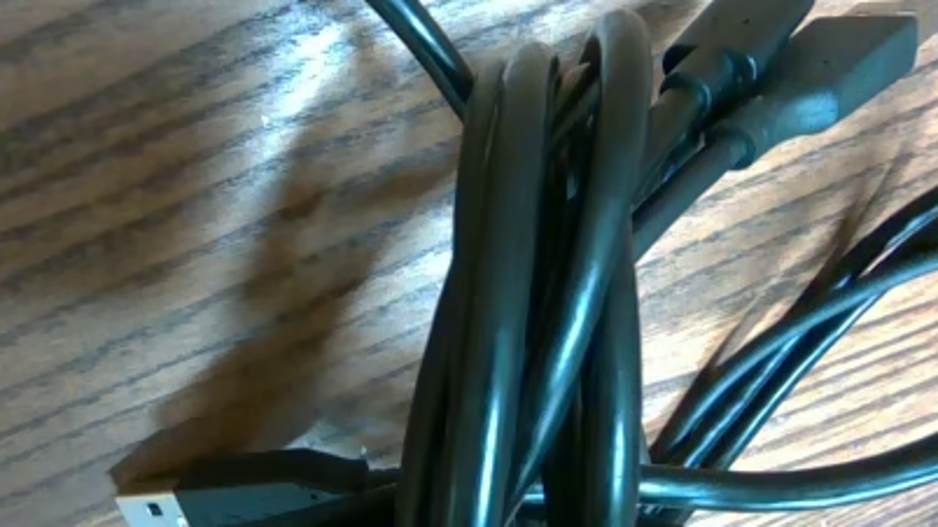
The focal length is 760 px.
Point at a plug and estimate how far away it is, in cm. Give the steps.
Pixel: (852, 50)
Edges: (798, 33), (855, 111)
Size in the image = √((855 - 798)² + (111 - 33)²) = 97 px
Actual size ≈ 1.3 cm
Depth = focal length × actual size / size in the image = 760 × 1.3 / 97 = 10.2 cm
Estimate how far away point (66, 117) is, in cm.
10.2
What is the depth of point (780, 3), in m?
0.101
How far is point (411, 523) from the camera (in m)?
0.069
